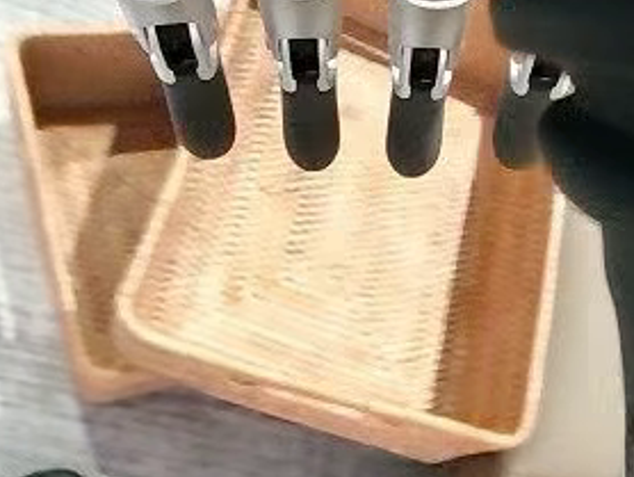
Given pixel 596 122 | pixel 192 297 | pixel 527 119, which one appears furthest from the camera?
pixel 192 297

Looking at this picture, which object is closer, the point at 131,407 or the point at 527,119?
the point at 527,119

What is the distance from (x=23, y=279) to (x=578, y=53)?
61.2 centimetres

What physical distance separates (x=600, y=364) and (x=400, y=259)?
0.603 feet

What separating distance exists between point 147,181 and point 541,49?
2.102 ft

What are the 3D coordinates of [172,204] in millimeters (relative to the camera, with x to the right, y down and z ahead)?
(-91, -20, 457)

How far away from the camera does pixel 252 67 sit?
625mm

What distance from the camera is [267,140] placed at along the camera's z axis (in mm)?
602

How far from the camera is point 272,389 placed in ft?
1.41

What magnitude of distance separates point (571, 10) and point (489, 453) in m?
0.48

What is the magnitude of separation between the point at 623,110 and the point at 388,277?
536 mm

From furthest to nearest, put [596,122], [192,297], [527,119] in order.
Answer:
[192,297] → [527,119] → [596,122]

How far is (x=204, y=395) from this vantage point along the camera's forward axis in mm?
631

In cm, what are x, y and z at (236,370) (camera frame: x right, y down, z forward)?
(-4.7, 7.7, 40.7)

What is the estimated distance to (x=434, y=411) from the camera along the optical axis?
1.838ft

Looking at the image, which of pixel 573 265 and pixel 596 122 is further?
pixel 573 265

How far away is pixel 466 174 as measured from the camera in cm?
67.9

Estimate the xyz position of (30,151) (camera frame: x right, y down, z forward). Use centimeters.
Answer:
(-20.9, -6.2, 54.3)

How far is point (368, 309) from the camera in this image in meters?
0.58

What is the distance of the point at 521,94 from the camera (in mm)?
166

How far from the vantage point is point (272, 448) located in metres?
0.64

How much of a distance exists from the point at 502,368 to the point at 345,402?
14.6 cm

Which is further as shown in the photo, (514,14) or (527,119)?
(527,119)
